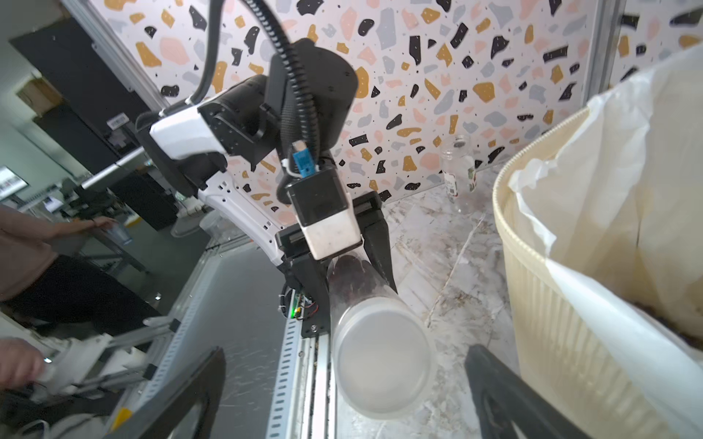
farther target (the ribbed cream bin, the white lid at (x=384, y=360)): the ribbed cream bin
the white lid at (x=384, y=360) width estimate: 5.2 centimetres
